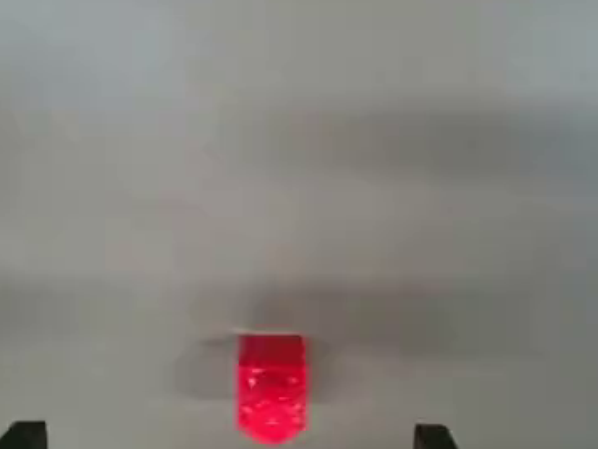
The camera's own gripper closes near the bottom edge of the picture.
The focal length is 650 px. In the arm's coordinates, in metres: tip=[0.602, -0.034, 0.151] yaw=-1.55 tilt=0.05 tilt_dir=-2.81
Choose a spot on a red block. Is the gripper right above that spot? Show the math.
Red block: at (271, 368)
Going straight down, the gripper lands at: (251, 281)
Offset right in the image: about 0.009 m
Offset up in the image: about -0.032 m
Image right, in the arm's axes = (cos(yaw), sin(yaw)) = (cos(-1.55), sin(-1.55)) = (0.021, -1.000)
Image up, in the arm's axes = (-sin(yaw), cos(yaw)) = (1.000, 0.021)
Move = offset right * image right + offset up * image up = 0.009 * (0.021, -1.000) + (-0.032) * (1.000, 0.021) = (-0.032, -0.010) m
Target = tip + move = (0.602, -0.034) + (-0.032, -0.010) = (0.570, -0.044) m
Length of the move = sqrt((-0.032)^2 + (-0.010)^2) = 0.034 m
Lined up (within 0.02 m)? 0.034 >= 0.02, so no
